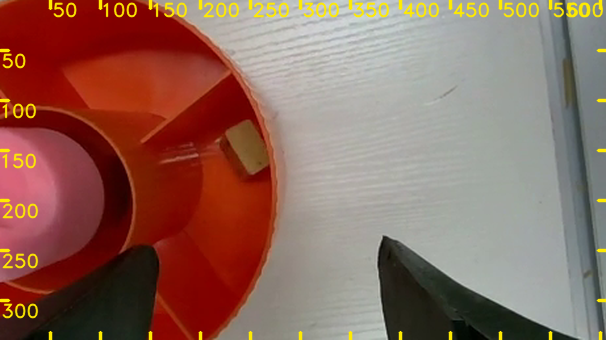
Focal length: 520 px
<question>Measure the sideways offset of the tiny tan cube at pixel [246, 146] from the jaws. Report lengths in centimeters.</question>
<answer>1.2 cm left.</answer>
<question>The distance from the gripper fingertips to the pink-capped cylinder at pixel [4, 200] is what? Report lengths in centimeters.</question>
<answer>7.0 cm.</answer>
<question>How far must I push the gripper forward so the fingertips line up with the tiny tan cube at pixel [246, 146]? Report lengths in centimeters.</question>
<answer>8.5 cm.</answer>
